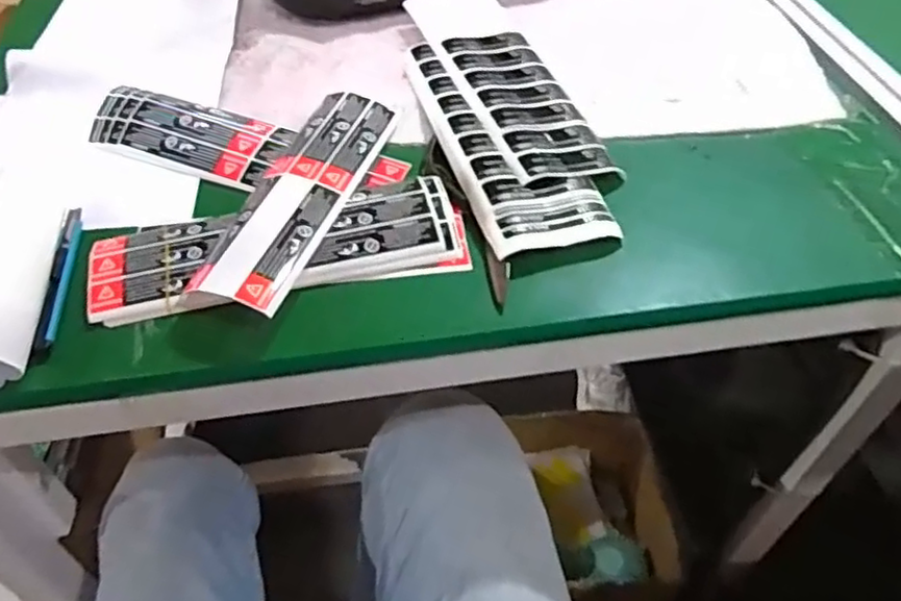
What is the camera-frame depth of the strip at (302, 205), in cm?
53.2
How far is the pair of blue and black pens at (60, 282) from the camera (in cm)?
50.4
